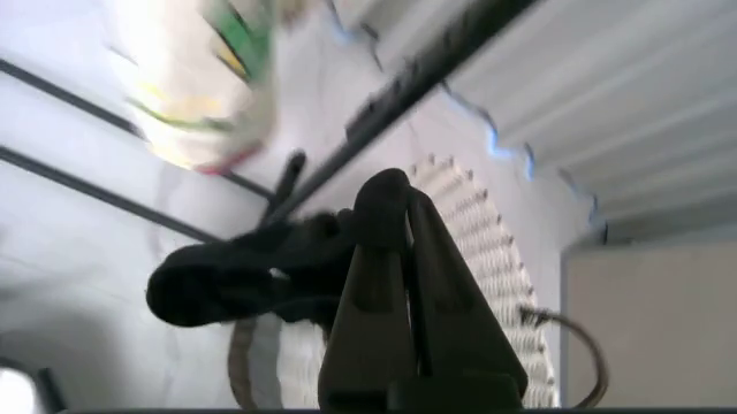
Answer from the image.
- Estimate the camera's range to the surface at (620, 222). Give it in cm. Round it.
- 143 cm
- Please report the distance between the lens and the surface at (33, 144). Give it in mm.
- 655 mm
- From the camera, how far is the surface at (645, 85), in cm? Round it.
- 97 cm
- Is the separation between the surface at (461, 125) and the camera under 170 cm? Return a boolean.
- true
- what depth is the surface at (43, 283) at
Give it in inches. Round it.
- 24 in
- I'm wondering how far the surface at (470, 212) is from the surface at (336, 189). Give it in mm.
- 442 mm
